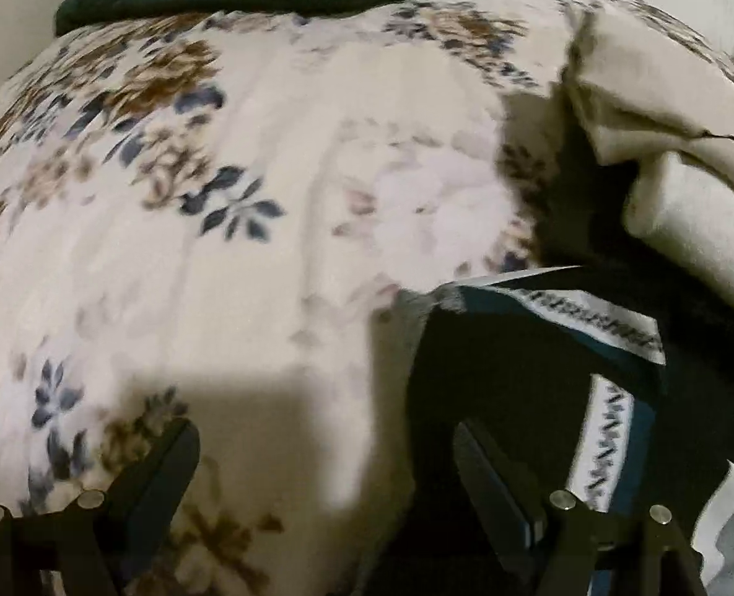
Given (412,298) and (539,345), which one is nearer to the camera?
(539,345)

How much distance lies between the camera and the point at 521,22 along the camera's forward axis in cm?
39.3

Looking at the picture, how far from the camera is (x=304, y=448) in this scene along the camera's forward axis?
0.166 meters

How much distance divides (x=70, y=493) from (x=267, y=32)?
490 mm

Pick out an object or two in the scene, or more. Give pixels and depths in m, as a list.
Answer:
- blanket [258,219]: 0.226 m

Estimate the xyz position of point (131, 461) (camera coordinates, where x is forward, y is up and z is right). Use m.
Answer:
(0.158, -0.087, -0.124)

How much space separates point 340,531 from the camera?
0.148m

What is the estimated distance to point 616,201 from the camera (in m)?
0.190

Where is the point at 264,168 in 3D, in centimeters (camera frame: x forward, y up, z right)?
(24.7, 9.2, -7.0)

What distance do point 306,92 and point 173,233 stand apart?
0.172 meters

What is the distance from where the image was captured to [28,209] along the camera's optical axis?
244mm

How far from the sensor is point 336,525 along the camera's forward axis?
0.492 ft

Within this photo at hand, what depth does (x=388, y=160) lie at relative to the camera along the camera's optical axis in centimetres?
24.9

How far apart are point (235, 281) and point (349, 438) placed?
0.108 m

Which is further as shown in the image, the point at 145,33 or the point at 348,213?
the point at 145,33

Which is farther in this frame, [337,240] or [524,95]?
[524,95]

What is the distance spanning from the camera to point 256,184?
0.240 m

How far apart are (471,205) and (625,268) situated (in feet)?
0.345
